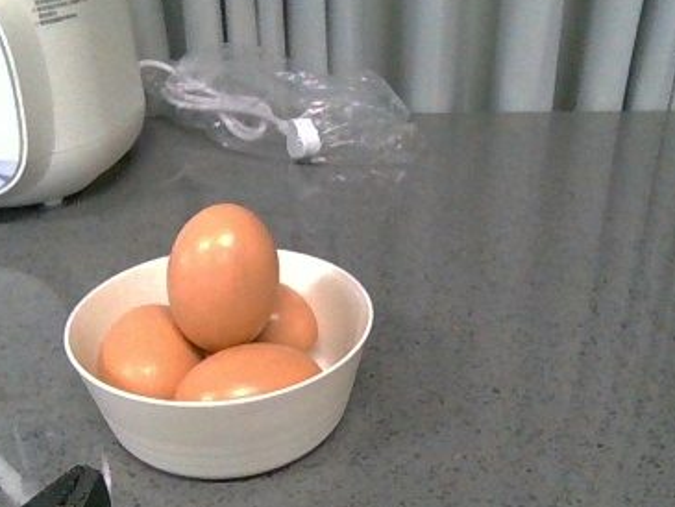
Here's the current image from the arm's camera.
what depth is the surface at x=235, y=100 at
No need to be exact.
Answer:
I'd estimate 63 cm.
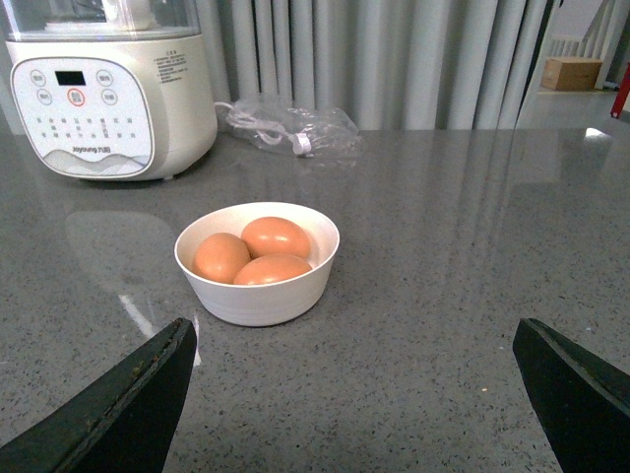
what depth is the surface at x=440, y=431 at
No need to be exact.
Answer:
I'd estimate 20 cm.
